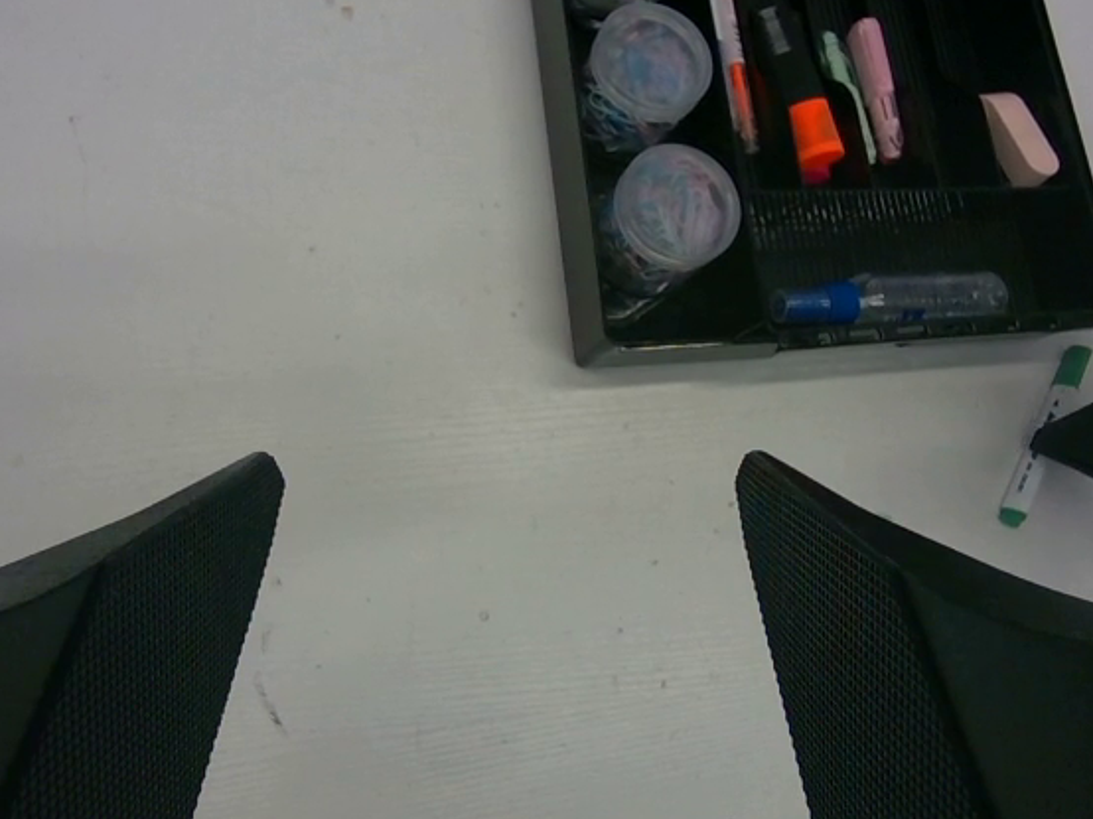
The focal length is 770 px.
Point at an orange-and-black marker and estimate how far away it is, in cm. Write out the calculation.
Pixel: (786, 46)
Edges: (771, 4), (829, 178)
Size in pixels = √((829 − 771)² + (178 − 4)²) = 183 px
Actual size ≈ 10.3 cm
Distance = focal length × actual size ÷ size in pixels = 770 × 10.3 ÷ 183 = 43.3 cm
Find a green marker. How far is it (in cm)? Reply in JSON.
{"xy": [1022, 492], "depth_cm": 42.7}
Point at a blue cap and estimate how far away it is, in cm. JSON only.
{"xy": [833, 302], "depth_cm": 39.1}
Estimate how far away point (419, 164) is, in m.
0.39
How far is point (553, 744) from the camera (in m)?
0.35
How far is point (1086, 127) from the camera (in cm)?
49.8
